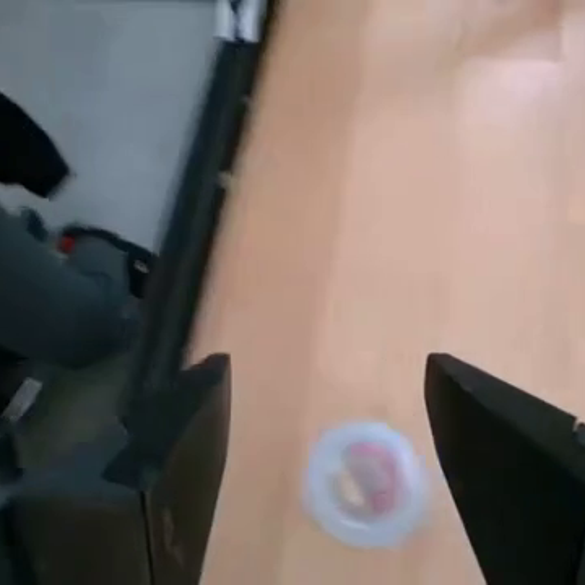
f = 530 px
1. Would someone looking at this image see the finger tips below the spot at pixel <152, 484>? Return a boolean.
False
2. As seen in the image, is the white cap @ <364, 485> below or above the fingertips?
Below
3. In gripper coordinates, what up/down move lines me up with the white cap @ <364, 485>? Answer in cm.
7.5 down
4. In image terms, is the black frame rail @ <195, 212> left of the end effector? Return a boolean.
True
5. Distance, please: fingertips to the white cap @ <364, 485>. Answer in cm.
9.7
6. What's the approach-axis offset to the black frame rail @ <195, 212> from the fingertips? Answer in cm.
14.1
